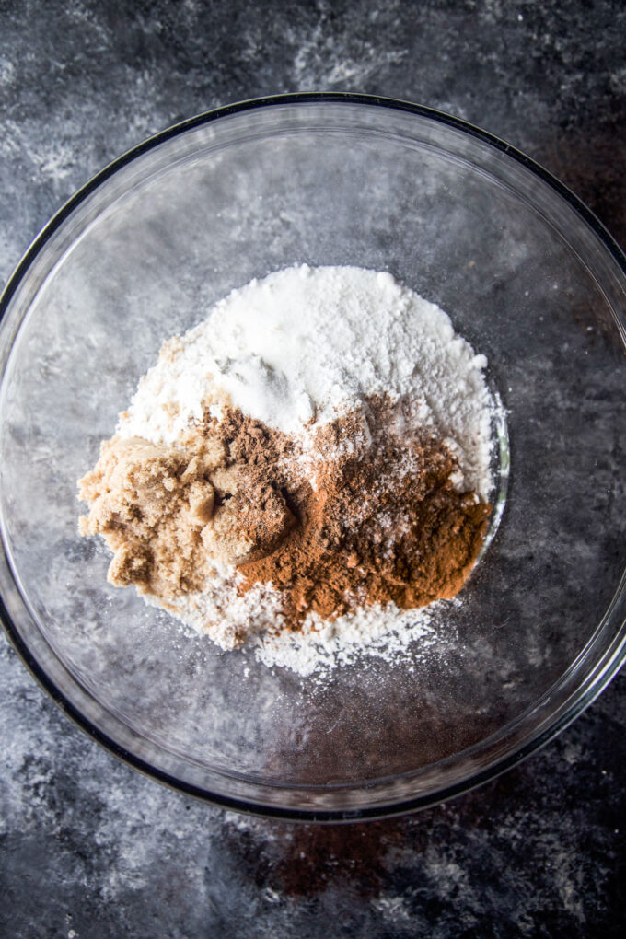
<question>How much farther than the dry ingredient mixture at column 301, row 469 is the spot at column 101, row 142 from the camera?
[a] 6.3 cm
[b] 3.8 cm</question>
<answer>a</answer>
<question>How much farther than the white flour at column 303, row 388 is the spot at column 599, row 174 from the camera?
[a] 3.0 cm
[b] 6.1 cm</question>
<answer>b</answer>
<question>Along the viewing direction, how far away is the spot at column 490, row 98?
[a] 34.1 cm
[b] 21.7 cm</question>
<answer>a</answer>
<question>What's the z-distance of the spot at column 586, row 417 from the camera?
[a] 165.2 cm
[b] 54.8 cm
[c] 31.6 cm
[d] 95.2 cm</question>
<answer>c</answer>
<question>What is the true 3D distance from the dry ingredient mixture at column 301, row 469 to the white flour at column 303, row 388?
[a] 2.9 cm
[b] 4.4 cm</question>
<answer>a</answer>
